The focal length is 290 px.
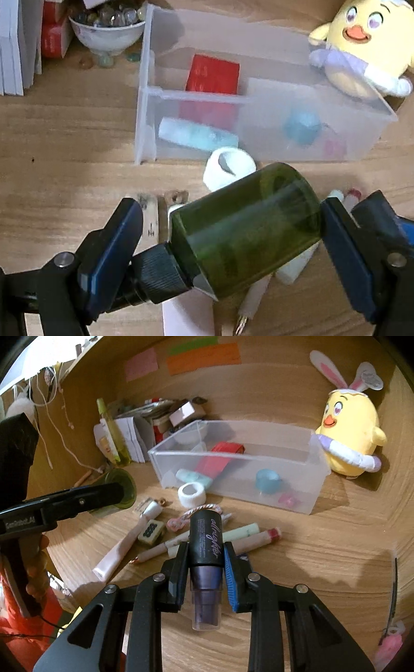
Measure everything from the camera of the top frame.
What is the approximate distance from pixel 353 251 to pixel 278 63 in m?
0.33

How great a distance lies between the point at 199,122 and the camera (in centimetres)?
21.3

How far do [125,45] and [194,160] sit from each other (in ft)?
0.58

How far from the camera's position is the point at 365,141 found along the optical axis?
0.27 metres

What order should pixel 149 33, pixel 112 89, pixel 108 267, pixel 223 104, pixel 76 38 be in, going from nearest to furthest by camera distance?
pixel 108 267, pixel 223 104, pixel 149 33, pixel 112 89, pixel 76 38

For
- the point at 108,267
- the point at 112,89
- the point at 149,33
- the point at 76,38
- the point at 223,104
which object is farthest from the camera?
the point at 76,38

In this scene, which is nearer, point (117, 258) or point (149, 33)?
point (117, 258)

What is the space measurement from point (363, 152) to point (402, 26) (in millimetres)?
202

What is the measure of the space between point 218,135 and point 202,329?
14.8 centimetres

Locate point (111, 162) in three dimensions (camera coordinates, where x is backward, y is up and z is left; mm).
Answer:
(-234, 4, 81)

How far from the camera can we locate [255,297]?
0.18 m

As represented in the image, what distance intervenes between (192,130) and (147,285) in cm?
14.3

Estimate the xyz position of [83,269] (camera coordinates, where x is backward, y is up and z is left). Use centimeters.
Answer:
(-7.6, -3.1, 3.7)

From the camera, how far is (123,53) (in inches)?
13.44

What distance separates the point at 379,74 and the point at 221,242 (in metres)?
0.34

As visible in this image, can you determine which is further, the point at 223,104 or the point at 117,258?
the point at 223,104

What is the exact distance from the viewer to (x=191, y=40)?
31.4 cm

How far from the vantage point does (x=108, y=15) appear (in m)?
0.28

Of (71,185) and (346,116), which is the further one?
(346,116)

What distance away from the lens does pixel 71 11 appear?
0.27 m

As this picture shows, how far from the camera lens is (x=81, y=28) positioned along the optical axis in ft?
0.90

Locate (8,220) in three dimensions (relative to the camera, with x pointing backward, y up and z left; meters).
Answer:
(-0.174, -0.045, 0.149)

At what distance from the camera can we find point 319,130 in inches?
9.63
